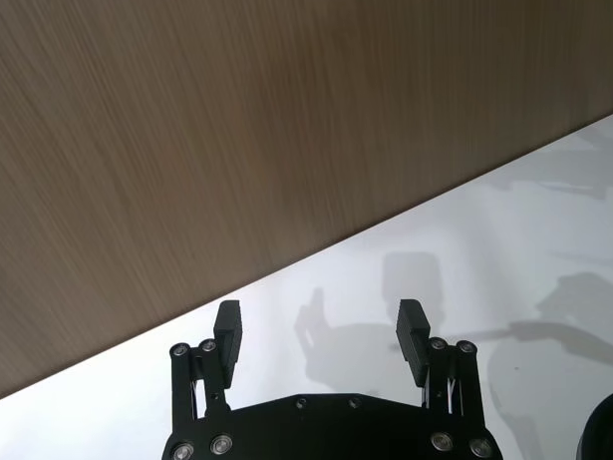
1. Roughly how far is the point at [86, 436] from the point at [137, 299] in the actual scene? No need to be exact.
About 12 cm
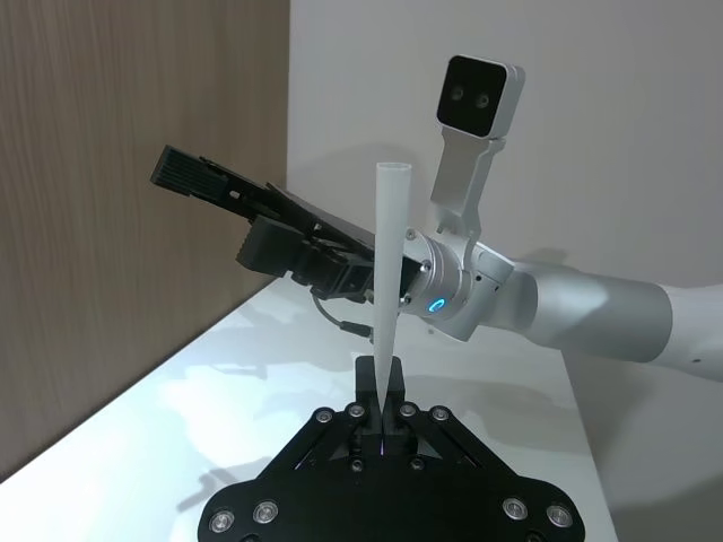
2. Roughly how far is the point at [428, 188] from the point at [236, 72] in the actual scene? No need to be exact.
About 35 cm
